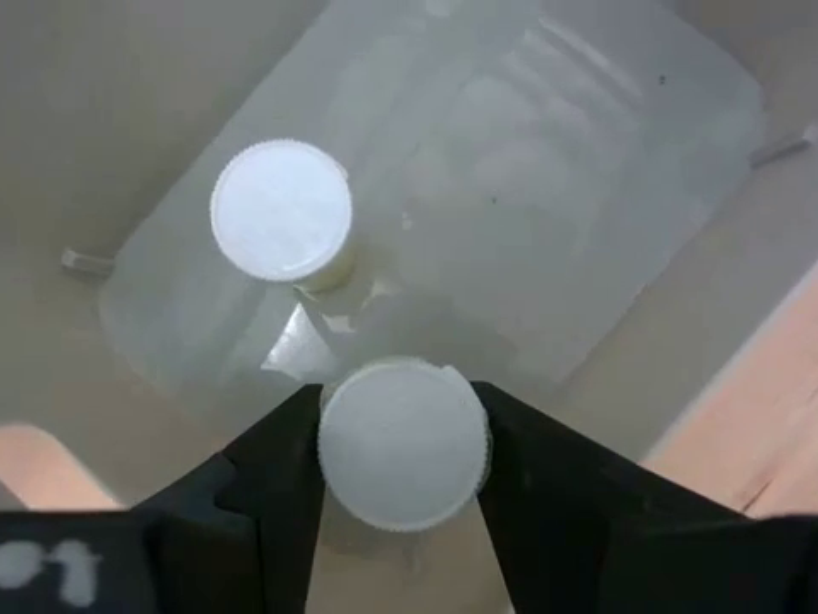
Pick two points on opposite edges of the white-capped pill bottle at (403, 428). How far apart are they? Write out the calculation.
True size ≈ 2.9 cm
Endpoints: (403, 357), (403, 532)
Size in the image = 532 - 357 = 175 px
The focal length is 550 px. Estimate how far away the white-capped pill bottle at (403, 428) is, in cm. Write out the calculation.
Distance = focal length * true size / size in the image = 550 * 2.9 / 175 = 9.1 cm
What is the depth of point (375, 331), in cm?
15.6
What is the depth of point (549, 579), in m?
0.072
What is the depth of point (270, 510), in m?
0.063
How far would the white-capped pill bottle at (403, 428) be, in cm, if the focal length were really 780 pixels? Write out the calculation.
Distance = focal length * true size / size in the image = 780 * 2.9 / 175 = 12.9 cm
